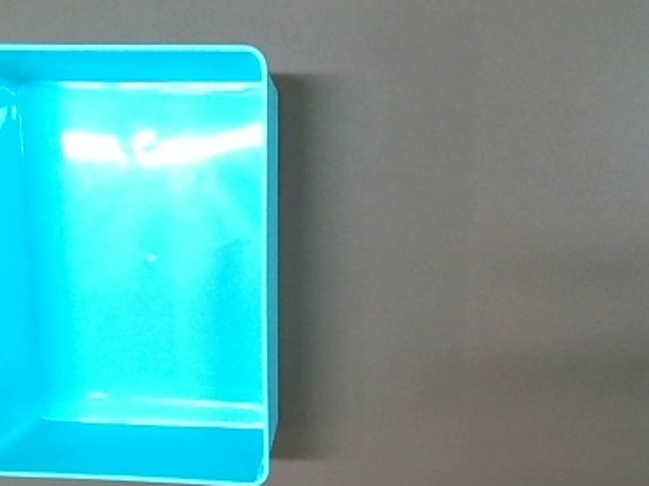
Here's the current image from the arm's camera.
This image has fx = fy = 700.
At what distance from the camera does the point at <373, 33> appear, in metres? Tell me briefly.
The camera sees the point at <373, 33> at a depth of 0.578m.
The point at <377, 359> is how far from the camera, in metres? Tell me briefly.
The distance from the camera to the point at <377, 359> is 0.599m.
The point at <486, 384> — depth, in metres? Tell me briefly.
The point at <486, 384> appears at a camera distance of 0.592m.
Determine the distance from the point at <617, 108> to the point at <590, 300>. Use metres. Tell me briefly.
A straight line from the point at <617, 108> to the point at <590, 300> would be 0.158m long.
